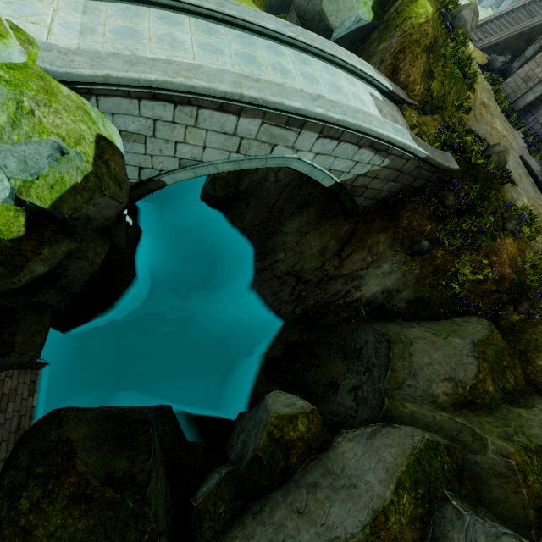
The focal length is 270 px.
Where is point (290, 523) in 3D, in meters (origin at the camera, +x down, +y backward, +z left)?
(5.16, -5.54, -0.39)

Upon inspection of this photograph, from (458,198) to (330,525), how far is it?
10.5 meters

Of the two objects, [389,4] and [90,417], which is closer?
[90,417]

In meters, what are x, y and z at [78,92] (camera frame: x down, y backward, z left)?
(-3.38, -5.14, 3.65)

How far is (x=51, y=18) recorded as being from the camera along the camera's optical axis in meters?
5.46

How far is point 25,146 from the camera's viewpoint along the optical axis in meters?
4.43

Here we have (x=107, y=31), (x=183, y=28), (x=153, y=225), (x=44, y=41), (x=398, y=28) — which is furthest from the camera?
(x=153, y=225)

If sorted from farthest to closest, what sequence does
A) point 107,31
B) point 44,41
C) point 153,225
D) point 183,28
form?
point 153,225
point 183,28
point 107,31
point 44,41

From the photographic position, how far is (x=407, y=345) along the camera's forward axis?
29.1 feet

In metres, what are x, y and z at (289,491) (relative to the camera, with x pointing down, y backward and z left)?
(5.16, -6.34, -0.43)

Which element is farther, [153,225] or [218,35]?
[153,225]

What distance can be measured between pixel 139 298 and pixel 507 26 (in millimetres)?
36800

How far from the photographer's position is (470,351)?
293 inches

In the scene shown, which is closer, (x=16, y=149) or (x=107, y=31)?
(x=16, y=149)

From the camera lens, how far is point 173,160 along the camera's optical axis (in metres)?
6.96

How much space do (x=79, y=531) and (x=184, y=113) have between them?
8333mm

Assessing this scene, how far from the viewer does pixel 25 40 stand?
178 inches

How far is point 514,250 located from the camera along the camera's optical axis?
9.29 metres

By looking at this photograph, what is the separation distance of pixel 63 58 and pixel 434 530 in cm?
1079

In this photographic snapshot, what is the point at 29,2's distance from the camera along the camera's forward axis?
17.6 feet

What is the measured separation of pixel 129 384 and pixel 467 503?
11724mm

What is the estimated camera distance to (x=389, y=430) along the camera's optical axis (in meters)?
6.34

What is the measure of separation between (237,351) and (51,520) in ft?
29.8
